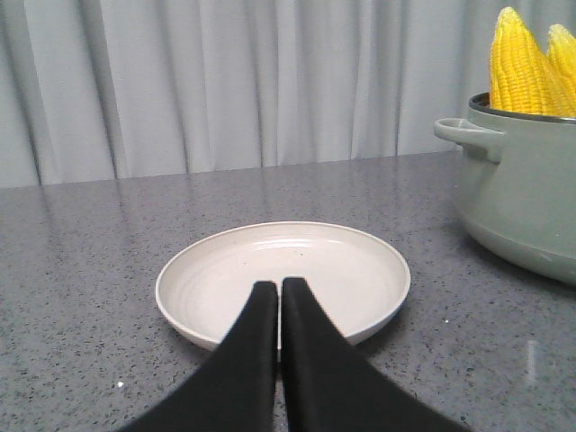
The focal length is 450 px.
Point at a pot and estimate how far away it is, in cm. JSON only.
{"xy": [515, 198], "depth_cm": 34.5}
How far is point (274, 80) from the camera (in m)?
0.742
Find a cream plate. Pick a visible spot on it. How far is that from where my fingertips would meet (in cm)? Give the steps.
Where the fingertips would meet: pixel (277, 310), depth: about 12.0 cm
Cream plate: pixel (356, 274), depth: about 37.7 cm
Forward = object depth - fingertip depth = 37.7 - 12.0 = 25.7 cm
Right of the fingertips: about 6.7 cm
Down from the fingertips: about 3.4 cm
Distance = sqrt(forward^2 + right^2 + down^2) = sqrt(25.7^2 + 6.7^2 + 3.4^2) = 26.8 cm
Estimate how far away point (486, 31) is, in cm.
75.5
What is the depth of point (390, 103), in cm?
77.1
